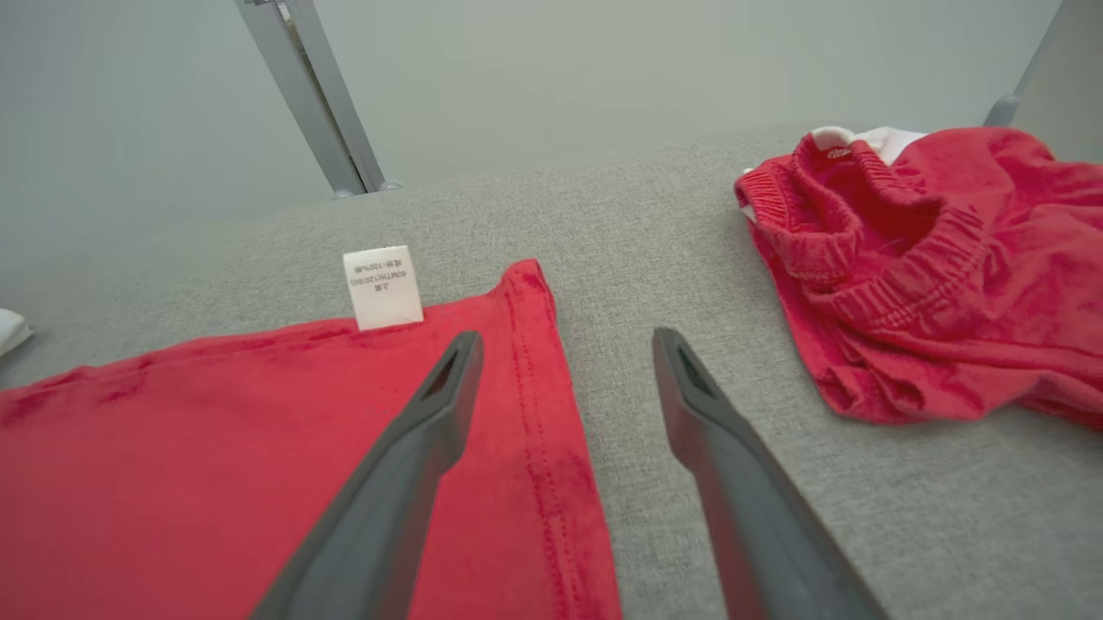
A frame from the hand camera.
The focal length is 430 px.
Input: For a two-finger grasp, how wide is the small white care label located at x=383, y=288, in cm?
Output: 2.7 cm
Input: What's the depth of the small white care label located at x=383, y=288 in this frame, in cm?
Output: 17.4 cm
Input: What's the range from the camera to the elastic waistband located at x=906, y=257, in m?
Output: 0.133 m
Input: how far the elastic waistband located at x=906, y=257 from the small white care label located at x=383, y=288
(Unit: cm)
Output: 18.7 cm
